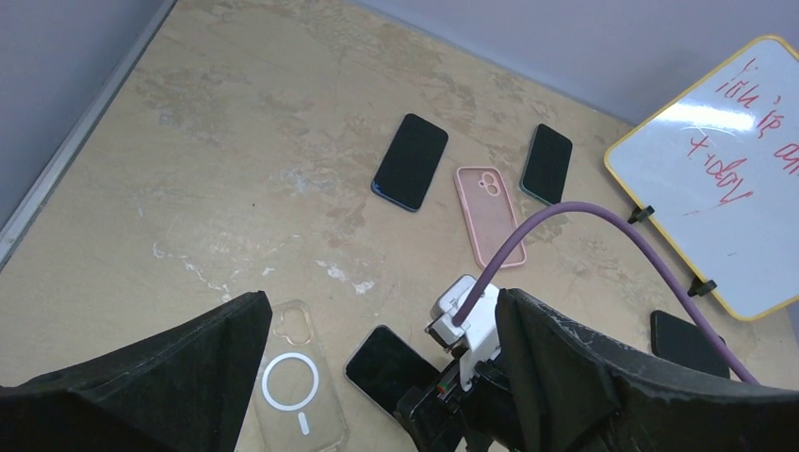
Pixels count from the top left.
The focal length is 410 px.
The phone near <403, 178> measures 0.07 m across.
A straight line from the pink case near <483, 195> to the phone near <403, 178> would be 0.12 m long.
